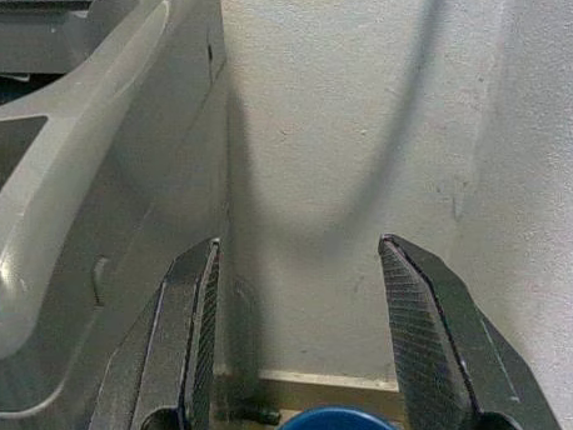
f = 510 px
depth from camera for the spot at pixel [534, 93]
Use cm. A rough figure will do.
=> Depth: 53 cm.
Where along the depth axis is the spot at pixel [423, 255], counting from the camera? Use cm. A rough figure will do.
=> 10 cm or so.
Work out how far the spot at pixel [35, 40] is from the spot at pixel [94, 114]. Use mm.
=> That's roughly 285 mm.
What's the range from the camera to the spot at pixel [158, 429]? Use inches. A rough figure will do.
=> Estimated at 3 in.
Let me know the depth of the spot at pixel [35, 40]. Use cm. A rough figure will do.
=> It's about 47 cm away.
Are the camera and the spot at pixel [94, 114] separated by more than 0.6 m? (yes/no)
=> No.
